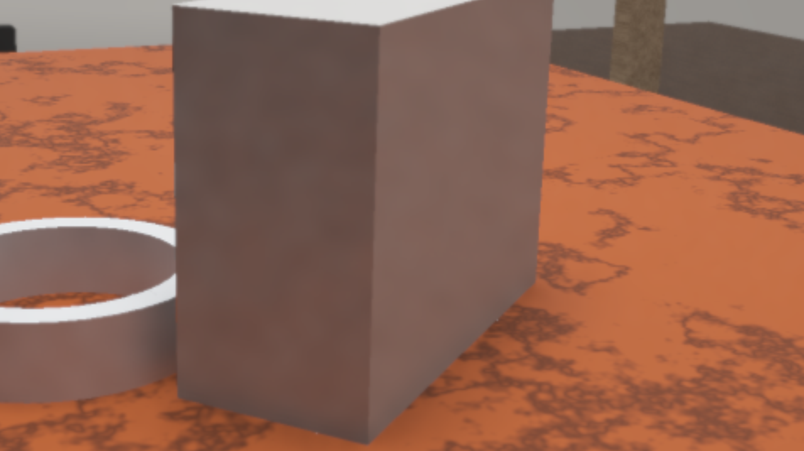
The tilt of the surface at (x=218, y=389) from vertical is 0°.
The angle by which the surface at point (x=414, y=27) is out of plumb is 0°.
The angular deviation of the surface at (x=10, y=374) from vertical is 0°.
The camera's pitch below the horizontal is 18°.
